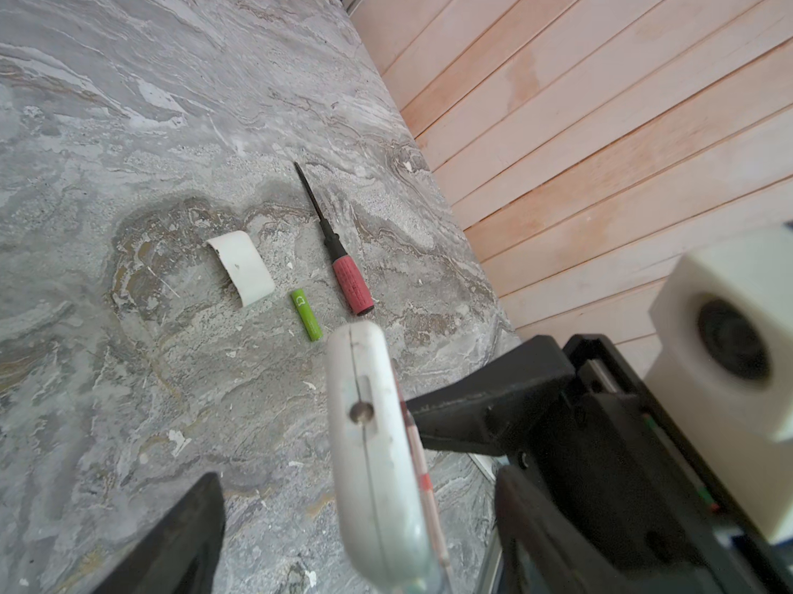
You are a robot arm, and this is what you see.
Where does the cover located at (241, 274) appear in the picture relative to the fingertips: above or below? above
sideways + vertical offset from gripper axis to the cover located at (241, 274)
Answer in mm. left: 84; down: 27
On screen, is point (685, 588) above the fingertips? no
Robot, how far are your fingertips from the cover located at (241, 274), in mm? 203
